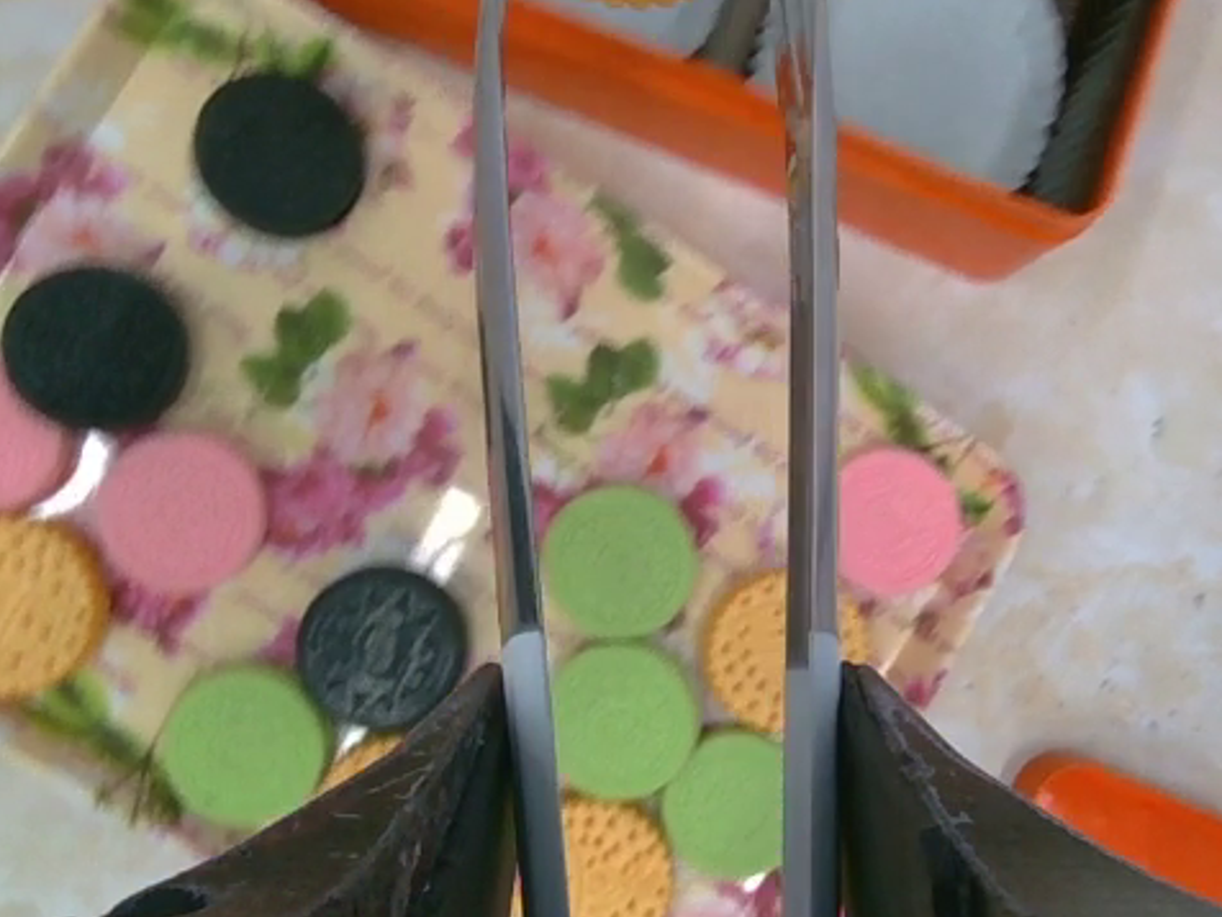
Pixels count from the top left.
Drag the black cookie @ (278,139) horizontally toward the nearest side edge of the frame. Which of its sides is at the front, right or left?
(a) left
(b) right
a
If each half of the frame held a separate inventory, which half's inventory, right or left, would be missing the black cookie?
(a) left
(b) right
b
